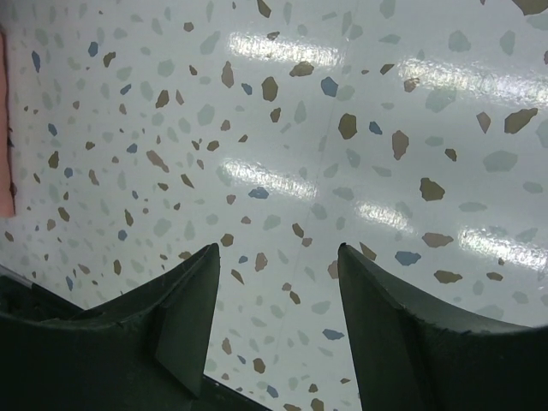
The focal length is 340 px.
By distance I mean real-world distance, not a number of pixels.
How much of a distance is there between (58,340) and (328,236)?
0.825ft

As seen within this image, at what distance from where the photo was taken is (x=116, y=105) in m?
0.338

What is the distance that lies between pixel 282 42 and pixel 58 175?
315 millimetres

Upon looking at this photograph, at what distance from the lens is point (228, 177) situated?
30.9cm

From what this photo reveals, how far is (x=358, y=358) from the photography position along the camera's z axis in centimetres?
11.2

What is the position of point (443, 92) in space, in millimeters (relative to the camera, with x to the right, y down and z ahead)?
(111, -80, 226)

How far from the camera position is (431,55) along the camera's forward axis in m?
0.224

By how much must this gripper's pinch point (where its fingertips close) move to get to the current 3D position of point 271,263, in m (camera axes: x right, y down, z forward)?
(-0.007, 0.031, 0.165)

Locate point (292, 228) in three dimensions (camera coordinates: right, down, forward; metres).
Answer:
(0.010, 0.015, 0.297)

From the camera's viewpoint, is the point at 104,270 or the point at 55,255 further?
the point at 55,255

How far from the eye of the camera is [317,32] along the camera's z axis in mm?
247

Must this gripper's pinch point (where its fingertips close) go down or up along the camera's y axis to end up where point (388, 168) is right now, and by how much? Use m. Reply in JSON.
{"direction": "up", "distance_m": 0.050}

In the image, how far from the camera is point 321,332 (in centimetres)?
31.3

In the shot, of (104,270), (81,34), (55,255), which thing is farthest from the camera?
(55,255)

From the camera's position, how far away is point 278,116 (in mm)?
276

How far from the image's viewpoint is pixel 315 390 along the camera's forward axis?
33.4 centimetres

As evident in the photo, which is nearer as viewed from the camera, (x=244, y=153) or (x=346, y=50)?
(x=346, y=50)

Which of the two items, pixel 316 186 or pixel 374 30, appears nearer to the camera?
pixel 374 30

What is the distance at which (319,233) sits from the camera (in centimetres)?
28.8

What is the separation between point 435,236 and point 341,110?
0.389ft

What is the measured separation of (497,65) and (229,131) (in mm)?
203

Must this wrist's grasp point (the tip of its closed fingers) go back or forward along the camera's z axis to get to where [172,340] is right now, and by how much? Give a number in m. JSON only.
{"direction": "back", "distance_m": 0.065}

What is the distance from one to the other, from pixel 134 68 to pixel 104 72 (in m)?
0.040

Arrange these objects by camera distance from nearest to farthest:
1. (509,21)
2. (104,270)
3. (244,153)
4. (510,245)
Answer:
1. (509,21)
2. (510,245)
3. (244,153)
4. (104,270)

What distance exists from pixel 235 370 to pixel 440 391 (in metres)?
0.350

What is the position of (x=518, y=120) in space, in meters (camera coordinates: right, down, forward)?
(0.153, -0.058, 0.214)

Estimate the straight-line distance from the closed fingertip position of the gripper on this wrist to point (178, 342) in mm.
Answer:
68
